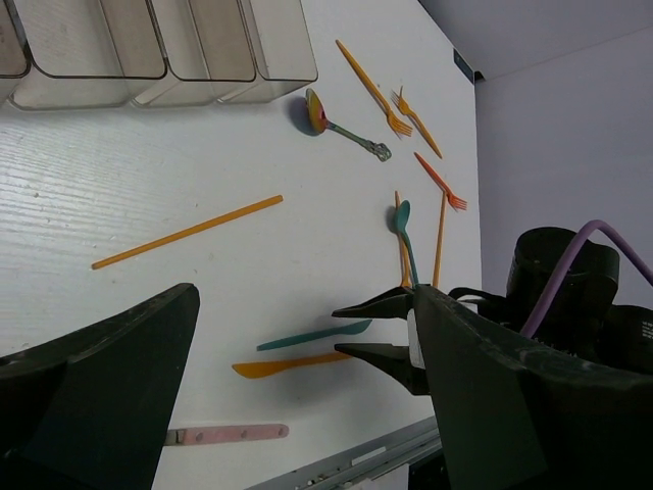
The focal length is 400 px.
Projected onto the approach axis, the distance from the fingertips to the orange stick @ column 189, row 233 comes to 0.14m.
The lateral move that lines the hand up with the orange stick @ column 189, row 233 is 0.10m left.
